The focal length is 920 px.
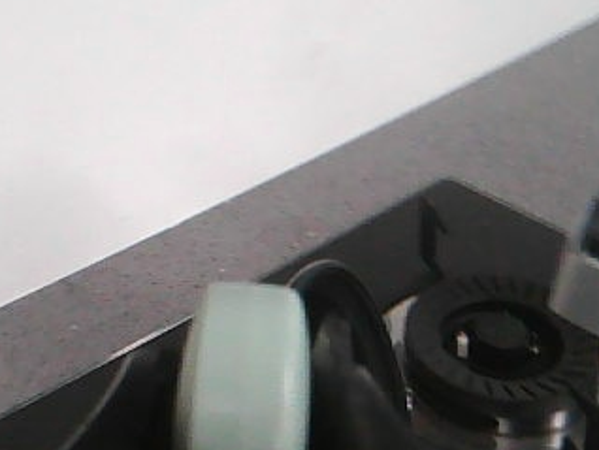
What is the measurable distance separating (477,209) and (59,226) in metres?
0.315

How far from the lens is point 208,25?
643mm

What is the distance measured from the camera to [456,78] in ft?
2.830

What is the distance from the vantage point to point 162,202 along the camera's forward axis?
687 mm

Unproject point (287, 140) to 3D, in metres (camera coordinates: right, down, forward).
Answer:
(-0.010, -0.069, 0.748)

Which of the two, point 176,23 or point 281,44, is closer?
point 176,23

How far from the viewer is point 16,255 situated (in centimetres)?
61.7

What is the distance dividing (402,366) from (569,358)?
0.094m

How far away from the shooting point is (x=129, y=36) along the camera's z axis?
1.976ft

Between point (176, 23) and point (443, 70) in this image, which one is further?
point (443, 70)

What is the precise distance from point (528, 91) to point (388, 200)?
23.2cm

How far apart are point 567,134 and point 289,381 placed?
29.44 inches

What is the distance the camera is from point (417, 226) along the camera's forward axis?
0.702m

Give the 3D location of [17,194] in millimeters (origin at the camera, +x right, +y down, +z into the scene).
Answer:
(-184, -20, 597)

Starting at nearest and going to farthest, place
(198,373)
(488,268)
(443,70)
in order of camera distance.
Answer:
(198,373) → (488,268) → (443,70)

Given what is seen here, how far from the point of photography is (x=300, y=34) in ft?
2.319

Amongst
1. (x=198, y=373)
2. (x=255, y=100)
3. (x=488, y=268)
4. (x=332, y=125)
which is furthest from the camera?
(x=332, y=125)

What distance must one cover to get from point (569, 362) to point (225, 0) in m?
0.332

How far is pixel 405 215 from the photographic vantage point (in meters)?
0.714

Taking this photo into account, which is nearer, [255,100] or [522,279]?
[522,279]

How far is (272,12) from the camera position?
0.679 meters

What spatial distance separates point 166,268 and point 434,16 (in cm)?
33.1

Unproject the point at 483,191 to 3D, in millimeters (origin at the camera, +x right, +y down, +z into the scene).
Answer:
(145, -27, 739)
